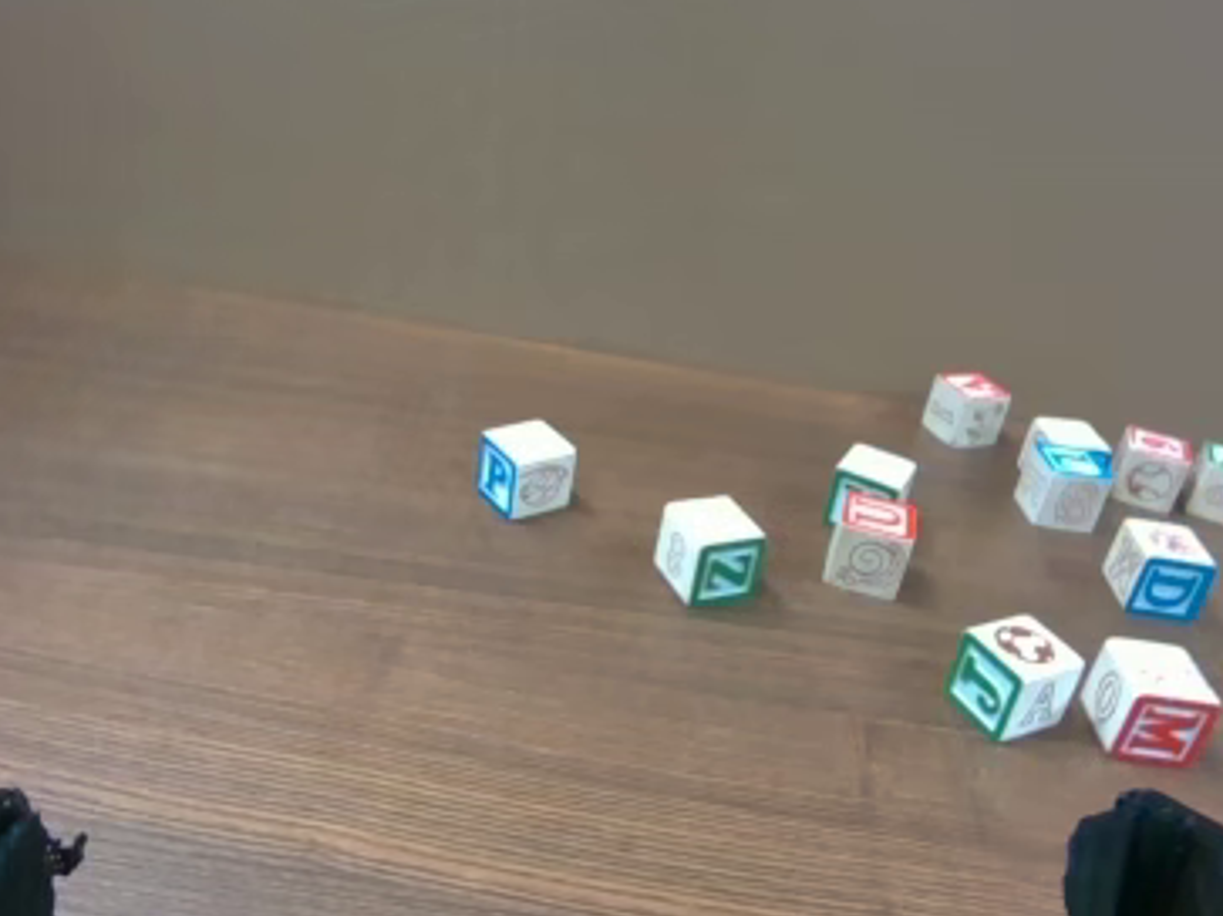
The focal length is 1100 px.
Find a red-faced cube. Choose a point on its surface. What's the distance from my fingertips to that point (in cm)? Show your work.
Where the fingertips would meet: at (572, 848), depth ≈ 9.5 cm
Red-faced cube: at (1153, 705), depth ≈ 37.2 cm
Forward = object depth − fingertip depth = 37.2 − 9.5 = 27.7 cm
Right of the fingertips ≈ 19.6 cm
Down from the fingertips ≈ 5.0 cm
Distance = √(forward² + right² + down²) = √(27.7² + 19.6² + 5.0²) = 34.3 cm
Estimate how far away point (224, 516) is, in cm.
43.4
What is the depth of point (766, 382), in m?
0.616
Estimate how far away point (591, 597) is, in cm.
42.2
